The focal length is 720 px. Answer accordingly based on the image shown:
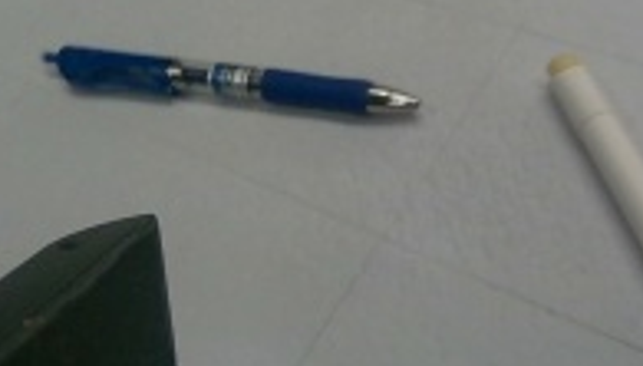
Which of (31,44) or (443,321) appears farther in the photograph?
(31,44)

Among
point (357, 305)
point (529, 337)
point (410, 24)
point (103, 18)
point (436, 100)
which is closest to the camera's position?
point (529, 337)

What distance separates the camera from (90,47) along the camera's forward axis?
0.993 feet

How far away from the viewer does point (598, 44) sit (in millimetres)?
233

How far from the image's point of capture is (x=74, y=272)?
0.079 meters

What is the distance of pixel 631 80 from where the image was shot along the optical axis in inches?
8.68

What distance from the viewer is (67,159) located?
0.271 metres

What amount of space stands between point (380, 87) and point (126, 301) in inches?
6.51

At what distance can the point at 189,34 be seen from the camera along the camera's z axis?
292 millimetres

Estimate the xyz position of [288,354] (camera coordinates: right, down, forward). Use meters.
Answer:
(-0.008, 0.048, 0.204)

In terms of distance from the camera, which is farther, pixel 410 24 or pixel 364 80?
pixel 410 24

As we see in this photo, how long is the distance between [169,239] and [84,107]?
75 millimetres

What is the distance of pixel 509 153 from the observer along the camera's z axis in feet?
0.718

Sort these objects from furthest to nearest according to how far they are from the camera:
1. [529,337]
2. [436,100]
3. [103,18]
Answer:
[103,18], [436,100], [529,337]

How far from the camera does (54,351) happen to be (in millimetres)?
71

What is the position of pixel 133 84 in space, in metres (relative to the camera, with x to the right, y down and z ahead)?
(-0.065, -0.036, 0.275)

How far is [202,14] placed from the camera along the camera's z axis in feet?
0.972

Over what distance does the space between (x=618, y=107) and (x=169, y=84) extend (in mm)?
156

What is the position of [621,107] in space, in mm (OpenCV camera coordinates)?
(96, -24, 216)

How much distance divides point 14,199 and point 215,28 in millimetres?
94

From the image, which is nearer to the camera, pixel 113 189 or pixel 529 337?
pixel 529 337

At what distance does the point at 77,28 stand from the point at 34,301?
0.850ft

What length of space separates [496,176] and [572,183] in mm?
23
